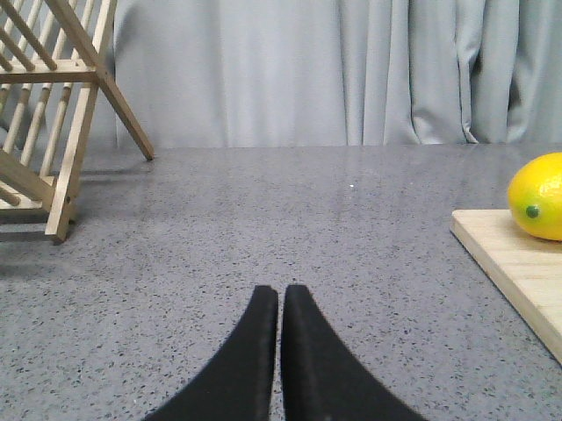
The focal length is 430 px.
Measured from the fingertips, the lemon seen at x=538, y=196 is 0.260 m away.
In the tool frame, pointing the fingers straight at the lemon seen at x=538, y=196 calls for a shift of 0.181 m right and 0.037 m down.
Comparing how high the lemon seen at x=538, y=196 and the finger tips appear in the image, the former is higher.
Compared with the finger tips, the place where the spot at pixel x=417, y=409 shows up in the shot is lower.
